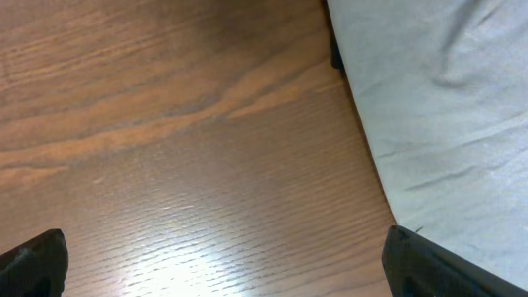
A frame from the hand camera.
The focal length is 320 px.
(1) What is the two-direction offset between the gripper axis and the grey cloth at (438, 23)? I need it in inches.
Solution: To center the grey cloth at (438, 23) on the tool axis, the gripper moves 6.0 in to the right and 2.0 in up.
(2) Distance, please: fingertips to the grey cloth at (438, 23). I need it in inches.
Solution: The gap from the gripper tips to the grey cloth at (438, 23) is around 9.2 in.
